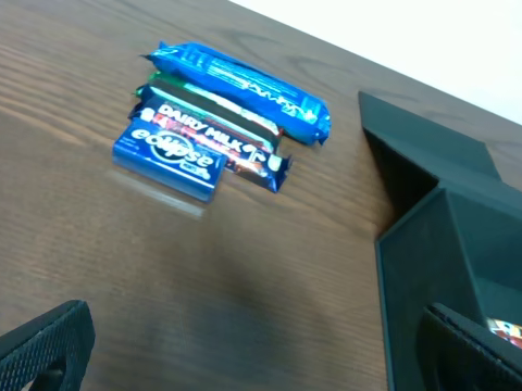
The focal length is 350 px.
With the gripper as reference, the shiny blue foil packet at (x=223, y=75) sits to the left.
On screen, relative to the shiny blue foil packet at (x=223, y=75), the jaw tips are lower.
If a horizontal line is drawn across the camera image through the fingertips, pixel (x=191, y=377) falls below it.
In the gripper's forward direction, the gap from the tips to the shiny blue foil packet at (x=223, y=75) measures 26.3 centimeters.
